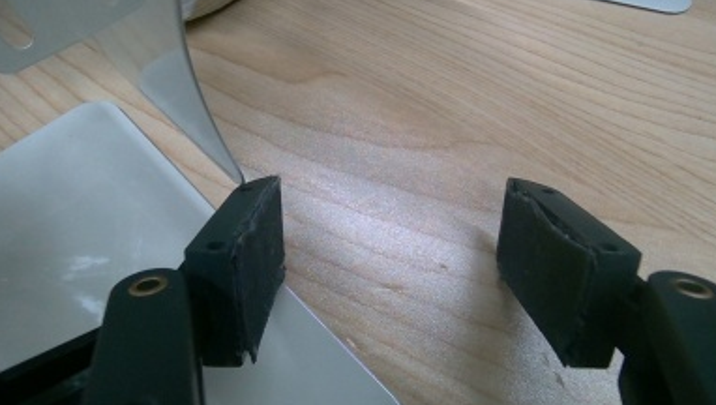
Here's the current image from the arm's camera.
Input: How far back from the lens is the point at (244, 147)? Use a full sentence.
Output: In camera coordinates, the point at (244, 147) has a depth of 4.9 inches.
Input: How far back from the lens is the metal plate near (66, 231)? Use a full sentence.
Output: In camera coordinates, the metal plate near (66, 231) has a depth of 4.4 inches.
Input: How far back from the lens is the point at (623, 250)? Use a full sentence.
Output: In camera coordinates, the point at (623, 250) has a depth of 2.5 inches.
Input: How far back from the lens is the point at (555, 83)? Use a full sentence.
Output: In camera coordinates, the point at (555, 83) has a depth of 5.4 inches.
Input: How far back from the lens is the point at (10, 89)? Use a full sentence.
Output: In camera coordinates, the point at (10, 89) has a depth of 5.3 inches.
